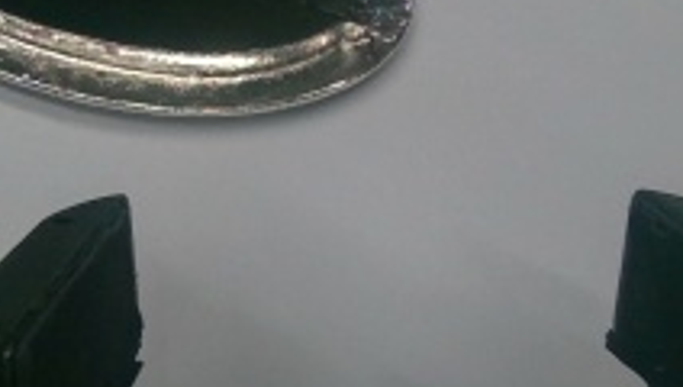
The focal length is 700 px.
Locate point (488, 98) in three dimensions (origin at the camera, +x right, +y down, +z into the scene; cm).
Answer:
(3.7, -2.4, 17.7)

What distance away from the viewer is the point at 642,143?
6.93 inches

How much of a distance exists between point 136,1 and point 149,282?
72 mm

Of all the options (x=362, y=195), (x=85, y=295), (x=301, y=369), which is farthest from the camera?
(x=362, y=195)

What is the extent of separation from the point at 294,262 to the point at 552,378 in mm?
53

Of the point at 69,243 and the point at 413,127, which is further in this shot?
the point at 413,127

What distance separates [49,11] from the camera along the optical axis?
0.157 metres

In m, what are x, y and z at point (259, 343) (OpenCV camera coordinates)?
(-0.015, 0.027, 0.126)

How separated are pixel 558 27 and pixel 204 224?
120 millimetres

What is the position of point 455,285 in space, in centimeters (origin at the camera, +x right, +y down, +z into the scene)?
(2.3, 1.8, 14.1)

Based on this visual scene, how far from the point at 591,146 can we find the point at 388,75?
52mm

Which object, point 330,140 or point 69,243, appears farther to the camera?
point 330,140

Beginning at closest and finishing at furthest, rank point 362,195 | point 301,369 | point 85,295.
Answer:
point 85,295 → point 301,369 → point 362,195

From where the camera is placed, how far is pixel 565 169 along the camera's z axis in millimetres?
167

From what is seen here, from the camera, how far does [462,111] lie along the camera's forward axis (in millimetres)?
172

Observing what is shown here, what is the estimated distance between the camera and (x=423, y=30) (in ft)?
0.620

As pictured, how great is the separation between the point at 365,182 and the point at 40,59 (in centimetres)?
7.8

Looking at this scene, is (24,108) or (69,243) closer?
(69,243)

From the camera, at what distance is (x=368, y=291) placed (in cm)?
13.7

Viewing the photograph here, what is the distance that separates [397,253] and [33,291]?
0.086 m

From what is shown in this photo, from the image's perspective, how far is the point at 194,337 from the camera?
12.5 cm

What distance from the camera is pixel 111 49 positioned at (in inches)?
6.07

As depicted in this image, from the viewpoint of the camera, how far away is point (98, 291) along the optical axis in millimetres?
78
